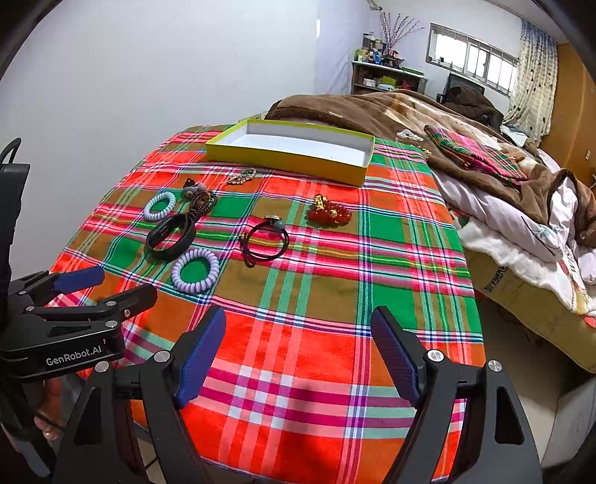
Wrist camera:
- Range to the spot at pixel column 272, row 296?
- Close to 0.197 metres.
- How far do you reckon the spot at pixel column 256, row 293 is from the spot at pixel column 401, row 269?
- Close to 0.145 metres.
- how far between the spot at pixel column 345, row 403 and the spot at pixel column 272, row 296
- Somewhere around 0.108 metres.
